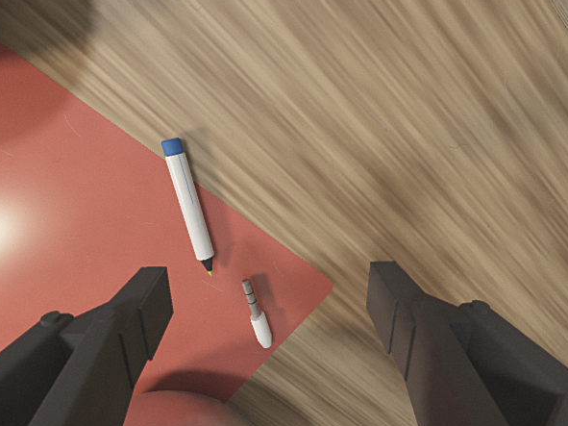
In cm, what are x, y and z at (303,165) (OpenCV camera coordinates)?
(1.2, -3.0, 19.0)

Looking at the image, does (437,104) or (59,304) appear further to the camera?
(59,304)

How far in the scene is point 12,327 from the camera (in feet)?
0.716

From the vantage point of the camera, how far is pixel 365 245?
0.689 feet

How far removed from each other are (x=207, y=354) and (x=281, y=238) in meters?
0.111

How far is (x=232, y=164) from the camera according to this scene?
0.188m

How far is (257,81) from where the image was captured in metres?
0.173

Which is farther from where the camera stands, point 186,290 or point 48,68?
point 186,290

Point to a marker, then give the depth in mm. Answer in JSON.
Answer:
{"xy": [188, 201], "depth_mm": 182}

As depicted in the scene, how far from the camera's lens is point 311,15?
0.164 m

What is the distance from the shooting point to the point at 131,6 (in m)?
0.158

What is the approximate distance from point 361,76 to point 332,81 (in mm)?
17

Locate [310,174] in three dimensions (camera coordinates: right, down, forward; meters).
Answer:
(0.017, -0.025, 0.192)

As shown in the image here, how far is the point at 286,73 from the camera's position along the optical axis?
6.79 inches

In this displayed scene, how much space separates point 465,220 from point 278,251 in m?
0.129

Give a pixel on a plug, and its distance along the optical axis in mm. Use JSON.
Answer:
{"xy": [257, 315], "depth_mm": 214}

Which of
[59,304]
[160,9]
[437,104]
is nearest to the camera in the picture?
[160,9]

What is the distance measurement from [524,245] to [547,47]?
0.413ft

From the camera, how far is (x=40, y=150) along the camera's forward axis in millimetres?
180
